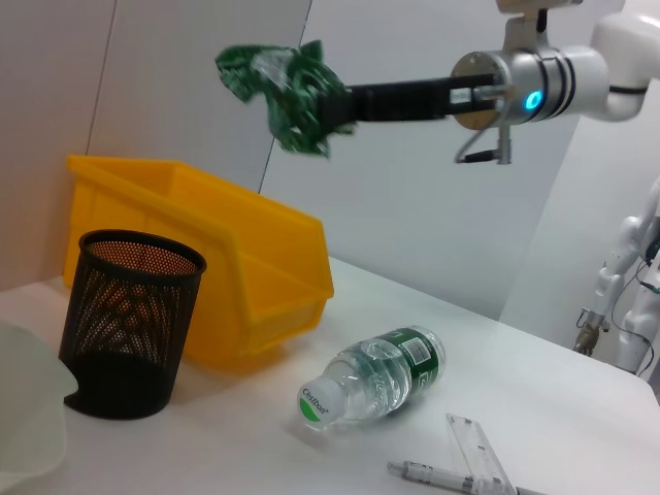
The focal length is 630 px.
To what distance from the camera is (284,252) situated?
1.950 feet

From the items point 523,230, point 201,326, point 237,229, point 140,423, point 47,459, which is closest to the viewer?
point 47,459

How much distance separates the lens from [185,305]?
0.413 metres

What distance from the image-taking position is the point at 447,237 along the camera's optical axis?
0.889 meters

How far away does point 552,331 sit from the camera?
249.9 cm

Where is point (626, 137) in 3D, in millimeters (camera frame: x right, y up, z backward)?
(1106, 411, -2314)

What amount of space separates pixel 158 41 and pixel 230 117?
0.634ft

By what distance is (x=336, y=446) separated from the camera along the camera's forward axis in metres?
0.454

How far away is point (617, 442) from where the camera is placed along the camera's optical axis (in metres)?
0.600

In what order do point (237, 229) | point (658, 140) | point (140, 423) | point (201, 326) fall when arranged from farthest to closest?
point (658, 140) > point (237, 229) > point (201, 326) > point (140, 423)

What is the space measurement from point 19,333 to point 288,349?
0.259 m

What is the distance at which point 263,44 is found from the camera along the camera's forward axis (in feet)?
2.642

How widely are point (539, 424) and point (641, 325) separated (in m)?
1.302

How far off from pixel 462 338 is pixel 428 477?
1.087 ft

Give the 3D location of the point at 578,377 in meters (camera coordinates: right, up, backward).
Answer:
(0.298, -0.150, -0.741)

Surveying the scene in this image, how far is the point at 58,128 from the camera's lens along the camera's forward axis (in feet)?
1.735

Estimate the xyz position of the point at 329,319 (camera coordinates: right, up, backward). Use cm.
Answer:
(0.7, -7.6, -69.1)

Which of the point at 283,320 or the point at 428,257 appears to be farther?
the point at 428,257

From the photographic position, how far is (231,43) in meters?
0.733

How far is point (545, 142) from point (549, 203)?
1708mm

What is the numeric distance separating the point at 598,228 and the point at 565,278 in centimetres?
22.7

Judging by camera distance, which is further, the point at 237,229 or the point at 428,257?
the point at 428,257

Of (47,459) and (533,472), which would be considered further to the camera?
(533,472)
